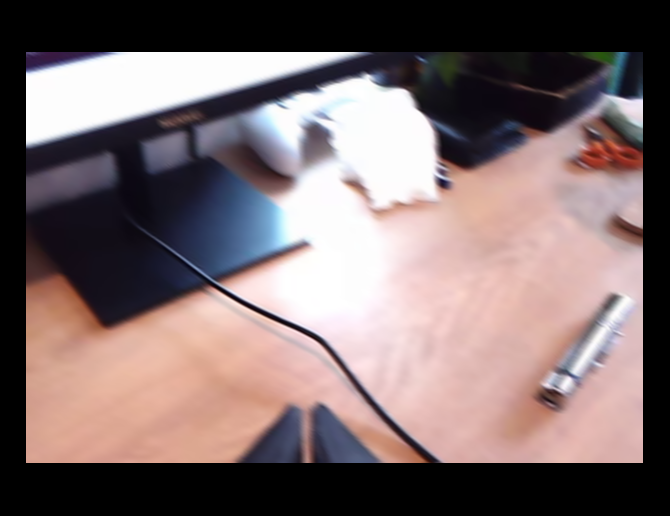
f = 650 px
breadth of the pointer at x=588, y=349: 23 mm.
